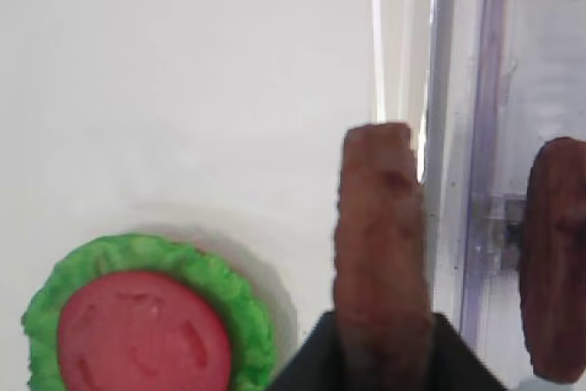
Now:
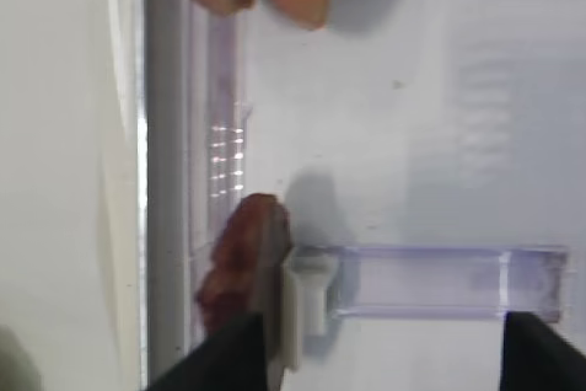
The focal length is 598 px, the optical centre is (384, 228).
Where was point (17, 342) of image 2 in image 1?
[276, 282]
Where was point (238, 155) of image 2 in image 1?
[501, 110]
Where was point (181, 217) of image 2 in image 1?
[439, 168]
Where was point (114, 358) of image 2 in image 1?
hidden
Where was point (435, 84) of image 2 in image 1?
out of view
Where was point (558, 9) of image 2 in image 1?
out of view
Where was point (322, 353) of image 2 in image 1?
hidden
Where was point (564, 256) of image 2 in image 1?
out of view
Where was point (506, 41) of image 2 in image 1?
out of view
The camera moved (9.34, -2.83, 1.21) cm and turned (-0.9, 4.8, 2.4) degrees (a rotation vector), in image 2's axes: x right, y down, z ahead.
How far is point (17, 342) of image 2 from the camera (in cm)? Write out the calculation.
In image 1: (276, 282)
Lens distortion: small
Without the rotation = (276, 282) rotated by (0.9, -4.8, -2.4) degrees = (226, 279)
Disparity in x = 226 - 17 = 209 px
Pixels from centre = 226 - 384 = -158 px
Depth = (focal length * move right - pixels from centre * move ahead) / disparity = (598 * 9.34 - (-158) * 1.21) / 209 = (5585.32 - (-191.18)) / 209 = 5776.5 / 209 = 27.6 cm
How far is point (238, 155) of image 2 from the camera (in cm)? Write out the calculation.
In image 1: (501, 110)
Lens distortion: small
Without the rotation = (501, 110) rotated by (0.9, -4.8, -2.4) degrees = (445, 98)
Disparity in x = 445 - 238 = 207 px
Pixels from centre = 445 - 384 = 61 px
Depth = (focal length * move right - pixels from centre * move ahead) / disparity = (598 * 9.34 - 61 * 1.21) / 207 = (5585.32 - 73.81) / 207 = 5511.51 / 207 = 26.6 cm
